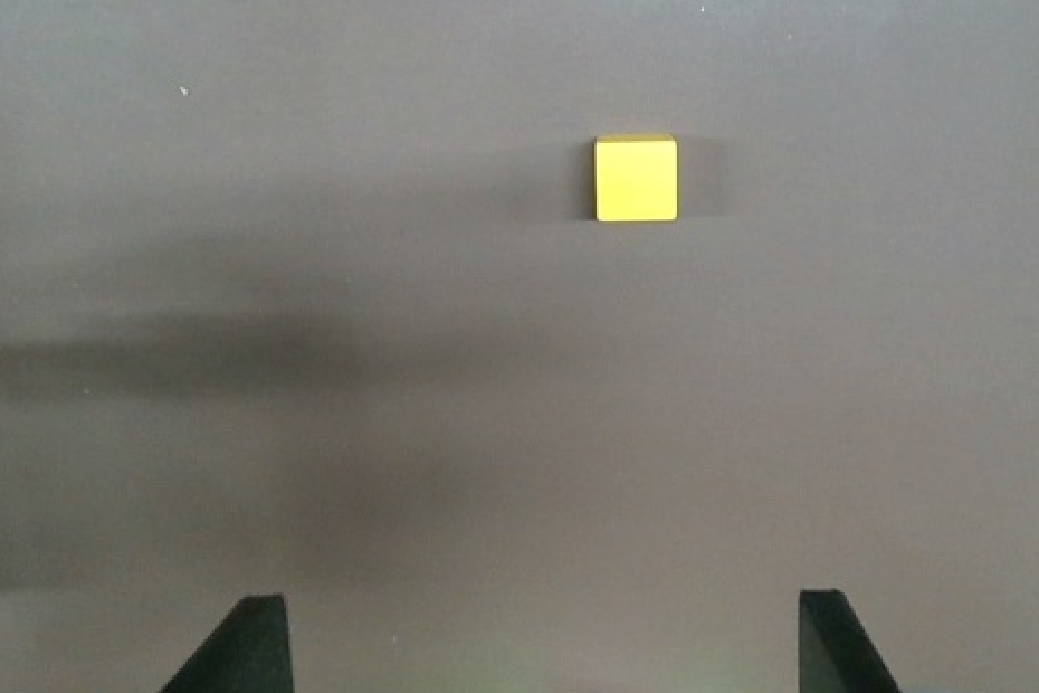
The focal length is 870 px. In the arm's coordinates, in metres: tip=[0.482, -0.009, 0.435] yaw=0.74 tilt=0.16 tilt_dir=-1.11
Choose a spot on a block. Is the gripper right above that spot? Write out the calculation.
Block: at (635, 184)
Where the gripper would land: (605, 219)
Error right in the picture ~ 0.019 m
Error up in the picture ~ 0.022 m
Picture right, in the arm's axes = (cos(yaw), sin(yaw)) = (cos(0.74), sin(0.74)) = (0.738, 0.674)
Picture up, in the arm's axes = (-sin(yaw), cos(yaw)) = (-0.674, 0.738)
Move = error right * picture right + error up * picture up = 0.019 * (0.738, 0.674) + 0.022 * (-0.674, 0.738) = (-0.001, 0.029) m
Target = tip + move = (0.482, -0.009) + (-0.001, 0.029) = (0.481, 0.020) m
Distance to move = sqrt((-0.001)**2 + 0.029**2) = 0.029 m
Lined up (within 0.02 m)? 0.029 >= 0.02, so no
